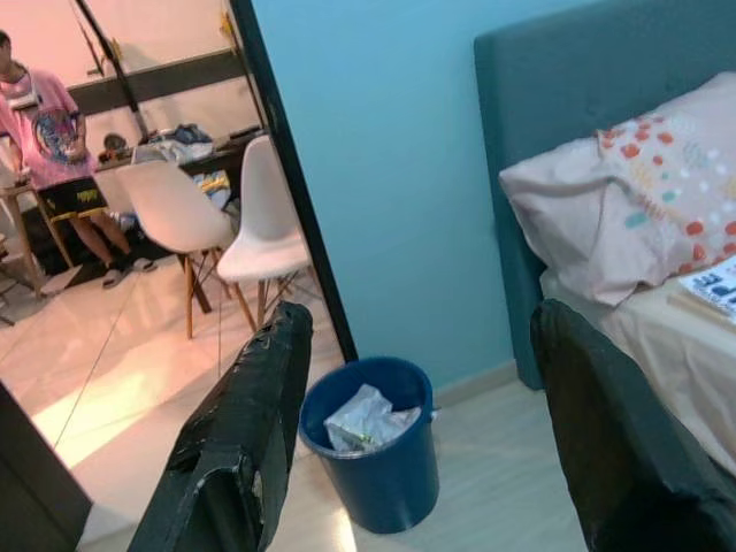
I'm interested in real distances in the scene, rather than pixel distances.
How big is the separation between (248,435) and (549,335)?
6.4 cm

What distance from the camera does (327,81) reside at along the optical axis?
0.908m

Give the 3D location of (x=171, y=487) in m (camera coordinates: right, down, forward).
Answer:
(-0.026, 0.028, 0.061)

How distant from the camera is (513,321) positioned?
3.954 feet

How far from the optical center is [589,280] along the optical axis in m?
0.868

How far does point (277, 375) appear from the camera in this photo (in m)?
0.078

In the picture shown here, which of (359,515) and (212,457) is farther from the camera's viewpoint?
(359,515)

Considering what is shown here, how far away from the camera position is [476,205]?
3.554 ft

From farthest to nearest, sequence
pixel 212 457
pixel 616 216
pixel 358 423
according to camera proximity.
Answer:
pixel 358 423
pixel 616 216
pixel 212 457

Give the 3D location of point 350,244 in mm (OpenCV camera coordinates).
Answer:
(-49, -67, 1035)

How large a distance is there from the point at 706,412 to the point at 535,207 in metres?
0.454

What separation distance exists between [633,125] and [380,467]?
0.833 m

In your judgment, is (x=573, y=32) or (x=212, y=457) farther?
(x=573, y=32)

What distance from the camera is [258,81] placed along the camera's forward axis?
892 millimetres

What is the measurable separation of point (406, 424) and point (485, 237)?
472 mm

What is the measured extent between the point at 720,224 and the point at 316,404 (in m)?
0.876

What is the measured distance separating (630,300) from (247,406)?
0.901 meters

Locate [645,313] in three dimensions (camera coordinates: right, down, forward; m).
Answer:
(0.465, 0.065, 0.793)

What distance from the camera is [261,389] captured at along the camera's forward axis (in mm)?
75

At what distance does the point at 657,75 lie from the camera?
1016 mm

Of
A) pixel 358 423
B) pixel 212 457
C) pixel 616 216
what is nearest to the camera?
pixel 212 457

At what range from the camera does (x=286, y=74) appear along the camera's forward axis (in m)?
0.887

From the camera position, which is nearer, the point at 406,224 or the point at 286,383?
the point at 286,383
